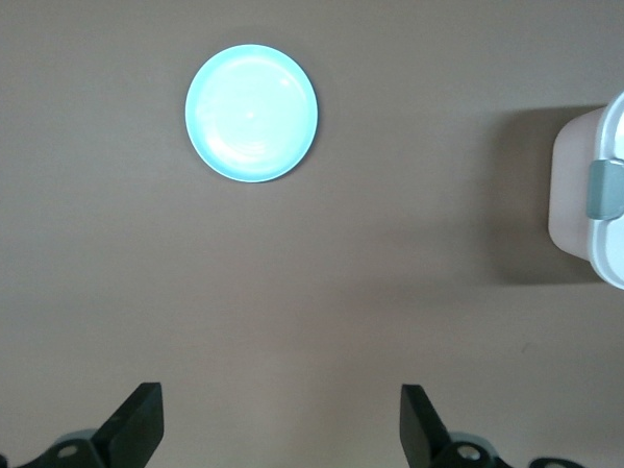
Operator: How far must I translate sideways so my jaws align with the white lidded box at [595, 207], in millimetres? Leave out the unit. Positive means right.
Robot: +330
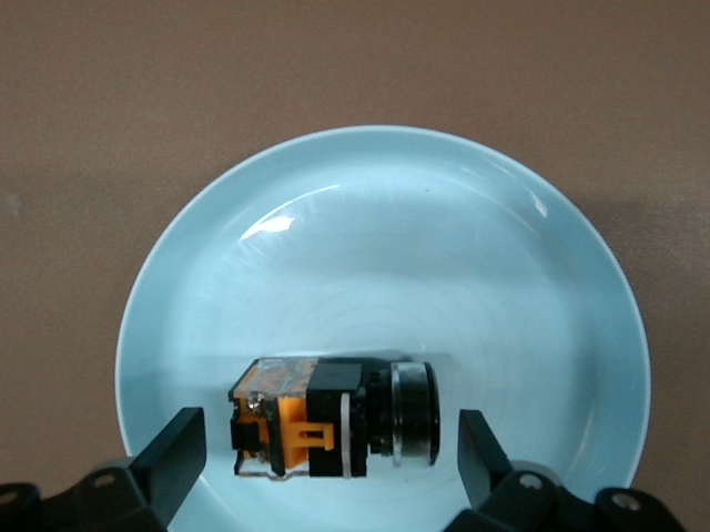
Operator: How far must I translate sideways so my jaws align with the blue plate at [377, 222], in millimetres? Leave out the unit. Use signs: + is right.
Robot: +17
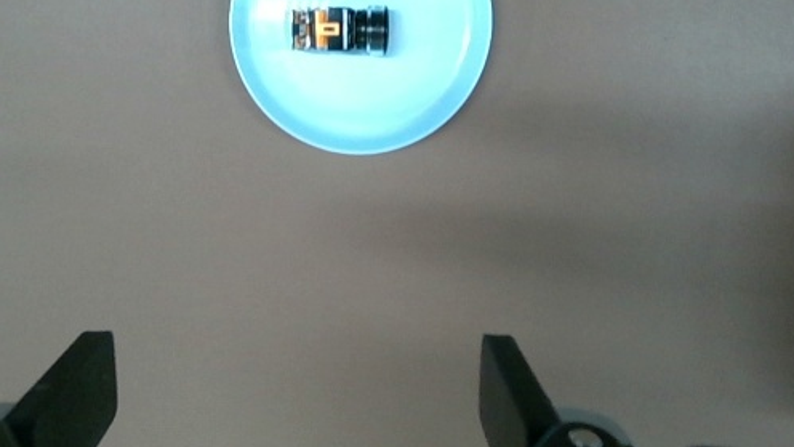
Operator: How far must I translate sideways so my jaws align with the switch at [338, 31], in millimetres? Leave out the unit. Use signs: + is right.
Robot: +11
